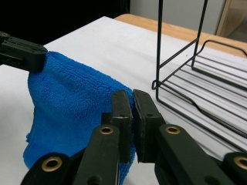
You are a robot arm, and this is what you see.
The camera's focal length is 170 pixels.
<question>I'm trying to figure out if the cloth @ (66, 104) or point (183, 9) is closer to the camera. Which?</question>
<answer>cloth @ (66, 104)</answer>
<question>So is point (21, 107) further from the camera than 20 centimeters, would you say?</question>
<answer>yes</answer>
<question>distance camera point (57, 81)
[cm] Leave out the unit.</question>
<answer>16.7</answer>
<question>Is it point (90, 153) or point (181, 104) that's closer to the camera?</question>
<answer>point (90, 153)</answer>
<question>What depth does the camera see point (163, 97) at? [cm] Leave out the unit.</question>
<answer>28.3</answer>
<question>depth from camera for point (96, 28)
[cm] Leave out the unit.</question>
<answer>50.4</answer>
<question>Next, the distance between point (21, 107) and the cloth @ (66, 104). [cm] Leave out the unit.</question>
<answer>18.9</answer>
<question>Distance of point (183, 9) relative to point (181, 104)? [cm] Leave out the unit.</question>
<answer>138.2</answer>
